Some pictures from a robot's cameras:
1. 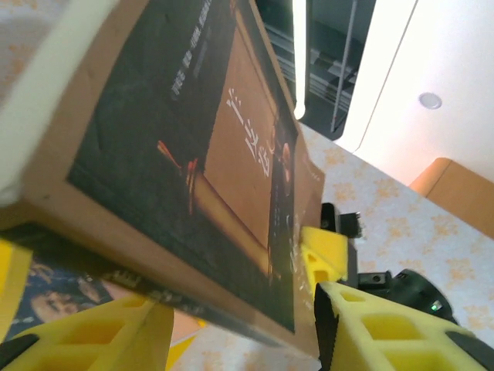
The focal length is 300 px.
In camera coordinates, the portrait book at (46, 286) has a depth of 27.2 centimetres.
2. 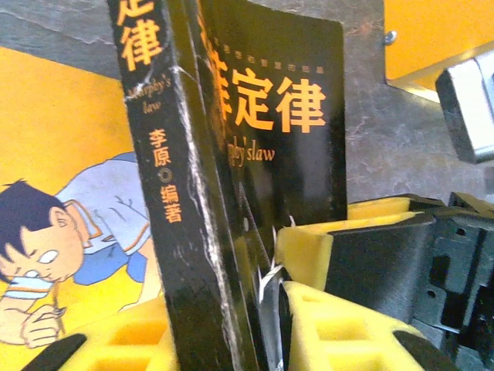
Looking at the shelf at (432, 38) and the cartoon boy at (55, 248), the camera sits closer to the cartoon boy.
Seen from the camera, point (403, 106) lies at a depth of 25.5 centimetres.
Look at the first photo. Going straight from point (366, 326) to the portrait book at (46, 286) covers 29.5 centimetres.
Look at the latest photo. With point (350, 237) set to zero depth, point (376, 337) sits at -5.5 centimetres.
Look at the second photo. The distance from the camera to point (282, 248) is 14.7 centimetres.
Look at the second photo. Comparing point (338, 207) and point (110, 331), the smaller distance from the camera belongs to point (110, 331).
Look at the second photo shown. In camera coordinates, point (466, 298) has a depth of 10.9 centimetres.
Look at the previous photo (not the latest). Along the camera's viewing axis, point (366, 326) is 6.9 centimetres out.
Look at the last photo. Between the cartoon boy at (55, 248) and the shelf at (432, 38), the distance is 26.2 centimetres.
